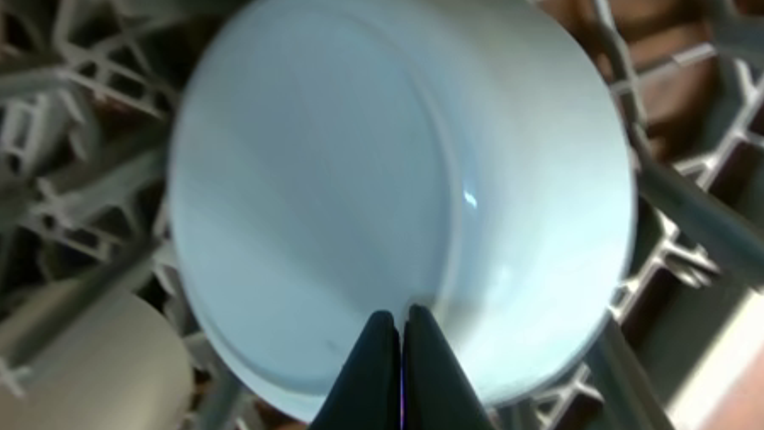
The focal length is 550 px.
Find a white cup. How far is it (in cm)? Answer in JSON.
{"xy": [403, 172], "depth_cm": 10.4}
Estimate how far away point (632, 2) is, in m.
0.193
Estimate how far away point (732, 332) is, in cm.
19.3
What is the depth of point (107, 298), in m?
0.180
